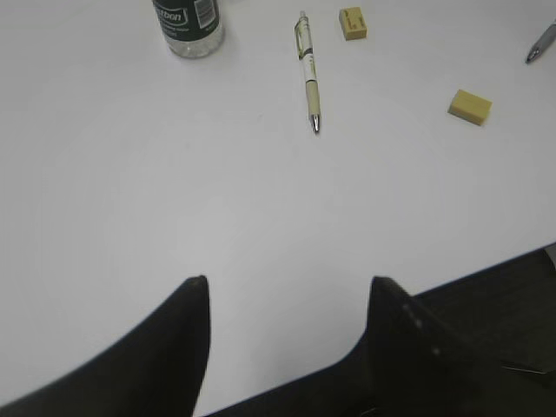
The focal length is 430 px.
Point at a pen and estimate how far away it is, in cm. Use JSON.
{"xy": [304, 41], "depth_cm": 42.7}
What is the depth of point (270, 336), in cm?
31.3
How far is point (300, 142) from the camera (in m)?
0.383
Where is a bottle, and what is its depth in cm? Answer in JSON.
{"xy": [189, 22], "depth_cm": 38.6}
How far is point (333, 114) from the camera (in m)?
0.396
